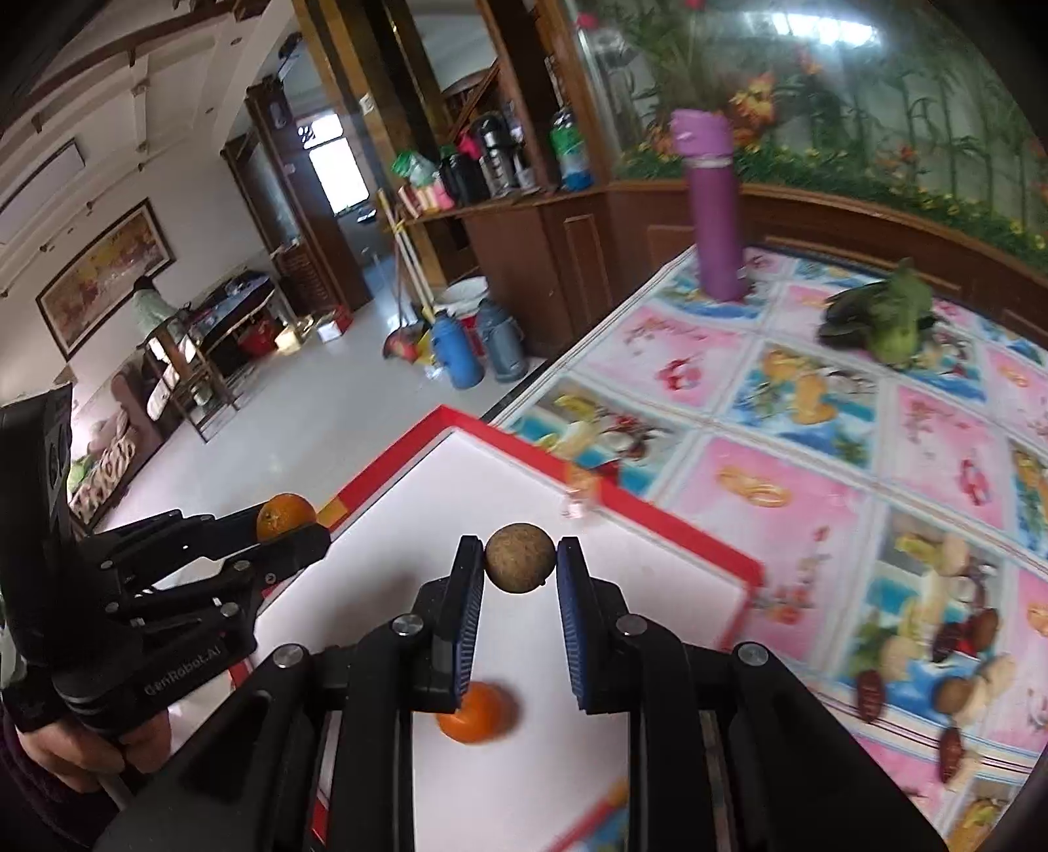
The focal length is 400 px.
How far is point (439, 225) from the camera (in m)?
1.799
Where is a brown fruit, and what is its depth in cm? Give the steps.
Location: (519, 559)
Opposite edges: (520, 522), (520, 594)
Apparent size = 594 − 522 = 72 px
True size ≈ 2.2 cm
Distance = focal length × true size ÷ apparent size = 400 × 2.2 ÷ 72 = 12.2 cm
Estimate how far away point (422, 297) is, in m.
2.023
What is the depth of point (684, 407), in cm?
30.4
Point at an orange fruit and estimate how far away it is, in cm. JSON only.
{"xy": [477, 715], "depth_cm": 15.0}
